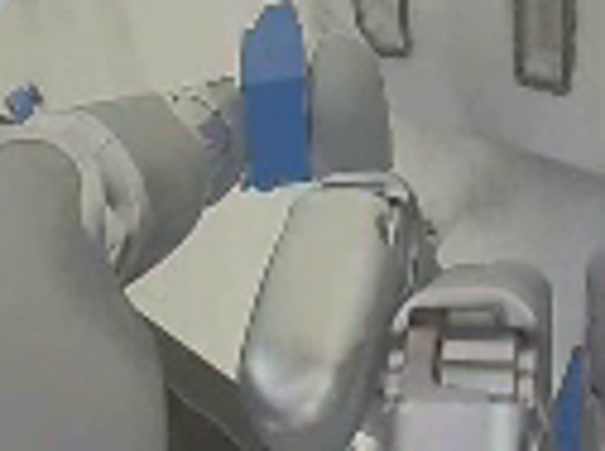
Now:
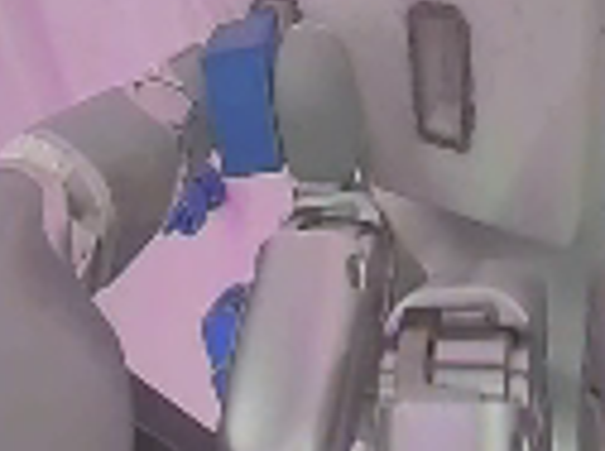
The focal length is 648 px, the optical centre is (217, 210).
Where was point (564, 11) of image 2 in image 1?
out of view
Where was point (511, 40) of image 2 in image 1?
out of view
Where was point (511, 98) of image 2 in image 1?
out of view
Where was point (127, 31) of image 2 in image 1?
out of view
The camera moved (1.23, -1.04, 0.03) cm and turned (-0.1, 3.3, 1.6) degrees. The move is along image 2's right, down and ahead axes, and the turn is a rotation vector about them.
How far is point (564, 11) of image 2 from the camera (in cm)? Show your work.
Same point in image 1: out of view, so can't triangulate
Depth by eye ~ 8.9 cm
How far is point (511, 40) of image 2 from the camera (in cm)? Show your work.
Same point in image 1: out of view, so can't triangulate
Depth by eye ~ 9.8 cm
